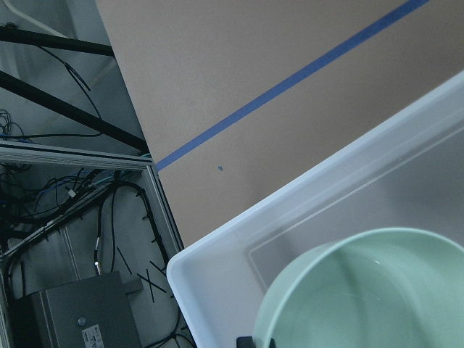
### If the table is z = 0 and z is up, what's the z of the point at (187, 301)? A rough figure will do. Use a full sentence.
Relative to the table, the height of the point at (187, 301) is 85 millimetres.

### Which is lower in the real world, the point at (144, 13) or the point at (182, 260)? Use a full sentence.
Of the point at (144, 13) and the point at (182, 260), the point at (144, 13) is lower.

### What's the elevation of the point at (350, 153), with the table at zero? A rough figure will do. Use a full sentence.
The point at (350, 153) is 99 millimetres above the table.

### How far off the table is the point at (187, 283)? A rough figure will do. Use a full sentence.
Measured up from the table, the point at (187, 283) is at 82 millimetres.

